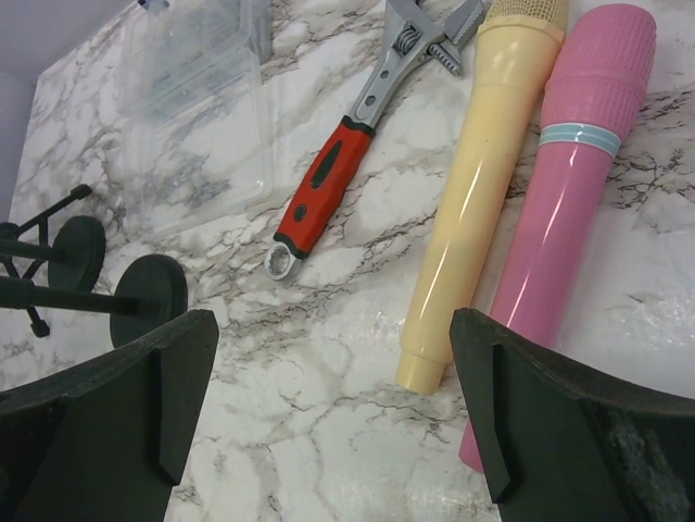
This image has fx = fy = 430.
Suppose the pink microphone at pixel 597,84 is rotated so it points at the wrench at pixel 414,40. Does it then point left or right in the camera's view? Left
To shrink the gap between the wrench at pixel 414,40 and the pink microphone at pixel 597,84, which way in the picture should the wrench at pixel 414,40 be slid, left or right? Right
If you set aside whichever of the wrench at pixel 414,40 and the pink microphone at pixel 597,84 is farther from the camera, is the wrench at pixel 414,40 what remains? No
